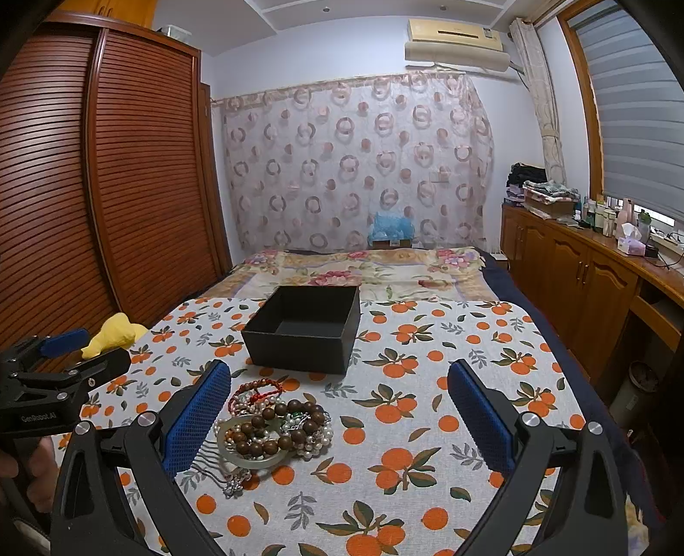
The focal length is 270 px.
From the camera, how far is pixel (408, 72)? From the viewpoint of this photo, pixel (408, 72) is 65.1 inches away.
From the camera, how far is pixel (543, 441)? From the viewpoint of this photo, pixel (543, 441) is 1.9 inches away.
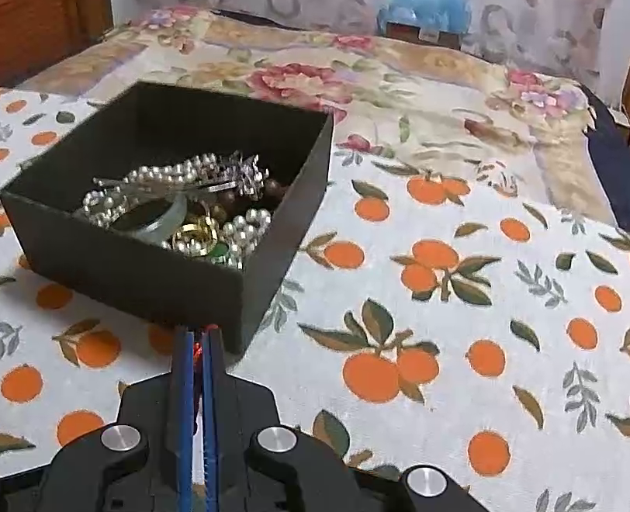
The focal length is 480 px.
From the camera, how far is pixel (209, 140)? From the viewpoint of this photo, pixel (209, 140) is 11.1 inches away.
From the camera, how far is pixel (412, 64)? From the viewpoint of this photo, pixel (412, 64) is 47.9 inches away.
